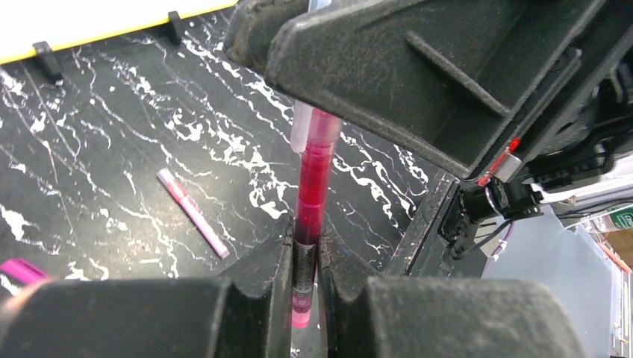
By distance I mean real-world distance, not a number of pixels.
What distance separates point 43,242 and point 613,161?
1.472ft

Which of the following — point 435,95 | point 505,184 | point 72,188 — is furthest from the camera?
point 505,184

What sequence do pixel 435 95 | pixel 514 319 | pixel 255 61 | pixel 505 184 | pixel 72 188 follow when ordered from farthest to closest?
1. pixel 505 184
2. pixel 72 188
3. pixel 435 95
4. pixel 255 61
5. pixel 514 319

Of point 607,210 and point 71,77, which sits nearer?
point 71,77

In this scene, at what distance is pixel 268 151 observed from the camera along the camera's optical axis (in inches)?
17.35

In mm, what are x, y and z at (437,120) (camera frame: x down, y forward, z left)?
(-19, 101, -40)

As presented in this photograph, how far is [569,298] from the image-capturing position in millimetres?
672

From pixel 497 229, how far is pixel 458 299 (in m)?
0.67

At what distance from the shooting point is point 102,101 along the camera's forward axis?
35.8 centimetres

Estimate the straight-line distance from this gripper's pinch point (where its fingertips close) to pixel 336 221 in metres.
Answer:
0.31

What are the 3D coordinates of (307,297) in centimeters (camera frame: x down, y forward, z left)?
(4.7, 13.1, 0.1)

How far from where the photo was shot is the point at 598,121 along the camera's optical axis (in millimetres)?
185

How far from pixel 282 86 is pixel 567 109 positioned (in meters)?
0.10

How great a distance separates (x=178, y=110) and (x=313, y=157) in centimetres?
35.2

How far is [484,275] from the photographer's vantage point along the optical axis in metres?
0.57

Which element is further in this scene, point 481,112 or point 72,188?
point 72,188

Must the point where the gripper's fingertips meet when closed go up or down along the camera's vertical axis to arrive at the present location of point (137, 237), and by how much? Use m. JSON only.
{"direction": "down", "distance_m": 0.039}

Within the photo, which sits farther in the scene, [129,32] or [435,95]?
[129,32]

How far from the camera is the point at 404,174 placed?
557 millimetres

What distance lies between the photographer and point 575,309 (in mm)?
673

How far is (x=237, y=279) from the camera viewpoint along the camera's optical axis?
2.96 inches

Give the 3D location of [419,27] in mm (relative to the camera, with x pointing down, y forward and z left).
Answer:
(-37, 77, -26)

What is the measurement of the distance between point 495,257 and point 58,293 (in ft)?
2.24

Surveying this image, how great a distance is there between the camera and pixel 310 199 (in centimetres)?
10.8

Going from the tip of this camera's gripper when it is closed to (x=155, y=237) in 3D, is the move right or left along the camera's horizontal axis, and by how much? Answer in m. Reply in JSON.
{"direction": "left", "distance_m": 0.161}

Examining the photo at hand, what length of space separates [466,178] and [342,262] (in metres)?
0.05

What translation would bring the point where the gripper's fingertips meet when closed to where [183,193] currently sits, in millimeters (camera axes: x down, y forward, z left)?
(-5, 210, 140)
